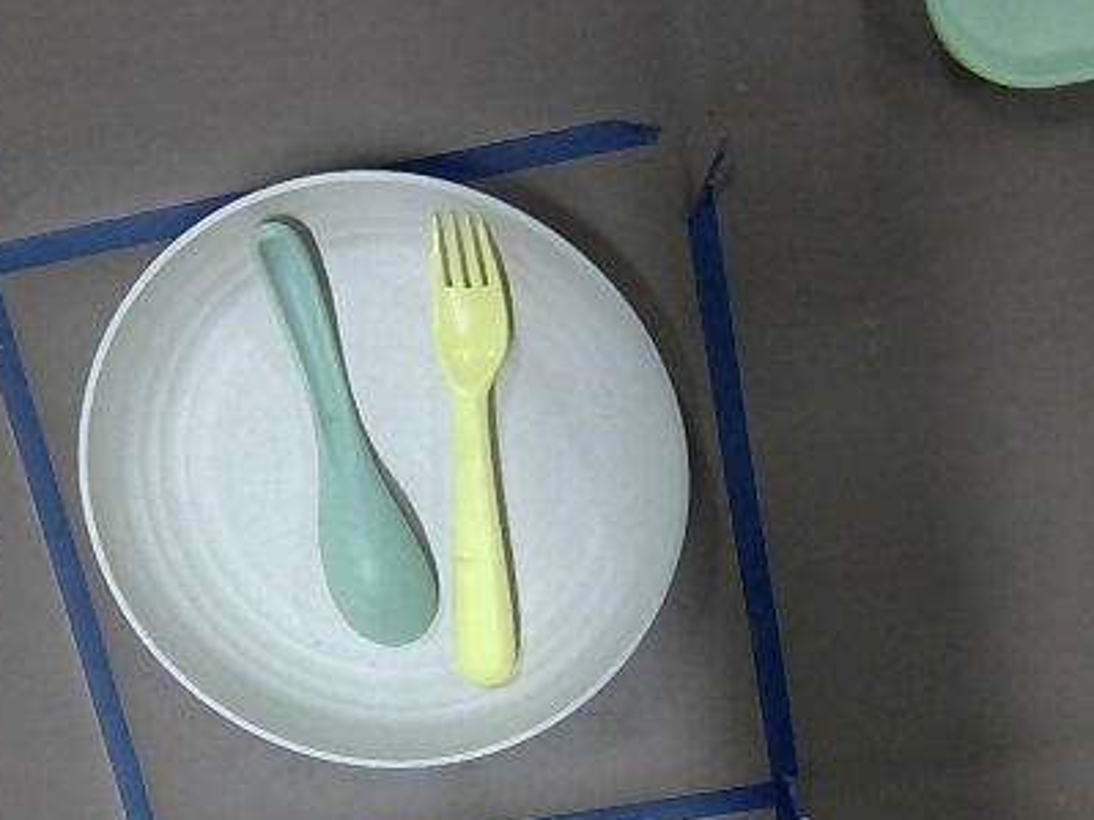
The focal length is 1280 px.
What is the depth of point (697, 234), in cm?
42.1
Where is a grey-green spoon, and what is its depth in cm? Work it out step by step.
Pixel: (379, 571)
Endpoints: (252, 237), (405, 643)
Size in the image = √((405 − 252)² + (643 − 237)²) = 434 px
Physical size ≈ 14.7 cm
Distance = focal length × physical size ÷ size in the image = 1280 × 14.7 ÷ 434 = 43.4 cm
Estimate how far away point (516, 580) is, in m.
0.447
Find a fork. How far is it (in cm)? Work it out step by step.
Pixel: (470, 308)
Endpoints: (467, 214), (486, 685)
Size in the image = √((486 − 467)² + (685 − 214)²) = 471 px
Physical size ≈ 15.9 cm
Distance = focal length × physical size ÷ size in the image = 1280 × 15.9 ÷ 471 = 43.2 cm
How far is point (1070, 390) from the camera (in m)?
0.431
